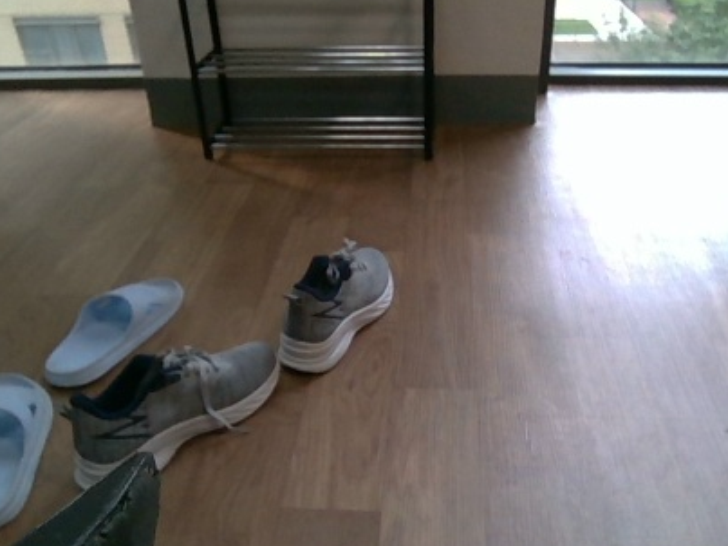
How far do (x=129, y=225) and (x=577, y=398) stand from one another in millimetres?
871

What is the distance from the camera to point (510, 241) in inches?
48.51

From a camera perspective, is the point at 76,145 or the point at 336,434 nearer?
the point at 336,434

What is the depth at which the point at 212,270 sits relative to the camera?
1182 millimetres

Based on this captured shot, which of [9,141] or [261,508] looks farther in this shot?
[9,141]

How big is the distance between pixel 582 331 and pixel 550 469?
281mm

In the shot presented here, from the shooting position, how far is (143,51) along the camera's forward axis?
5.554 feet

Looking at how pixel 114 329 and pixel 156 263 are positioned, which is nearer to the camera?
pixel 114 329

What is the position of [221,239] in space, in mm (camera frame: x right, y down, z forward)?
(-248, -57, 1278)

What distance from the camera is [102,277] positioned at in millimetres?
1177

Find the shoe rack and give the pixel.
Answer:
(313, 13)

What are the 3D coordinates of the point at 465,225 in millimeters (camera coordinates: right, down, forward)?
(182, -85, 1292)

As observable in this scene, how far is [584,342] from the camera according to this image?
0.969m

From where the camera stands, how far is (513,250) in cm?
120.6

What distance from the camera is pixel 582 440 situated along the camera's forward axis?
80.2cm

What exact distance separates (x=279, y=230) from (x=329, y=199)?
0.499 feet

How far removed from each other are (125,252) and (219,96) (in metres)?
0.612

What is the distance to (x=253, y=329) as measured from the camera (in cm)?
103.2
